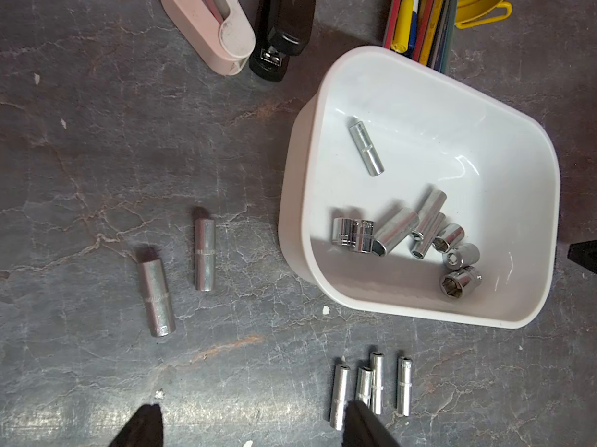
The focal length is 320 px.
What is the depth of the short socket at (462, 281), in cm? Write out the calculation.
True span ≈ 3.8 cm
Opposite edges: (443, 291), (479, 274)
Apparent span = √((479 − 443)² + (291 − 274)²) = 40 px
Depth = focal length × true span ÷ apparent span = 320 × 3.8 ÷ 40 = 30.4 cm
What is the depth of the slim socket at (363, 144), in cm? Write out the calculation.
True span ≈ 4.7 cm
Opposite edges: (354, 123), (378, 175)
Apparent span = √((378 − 354)² + (175 − 123)²) = 57 px
Depth = focal length × true span ÷ apparent span = 320 × 4.7 ÷ 57 = 26.4 cm
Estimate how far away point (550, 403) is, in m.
0.378
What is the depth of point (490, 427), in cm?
34.3
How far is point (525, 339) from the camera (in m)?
0.364
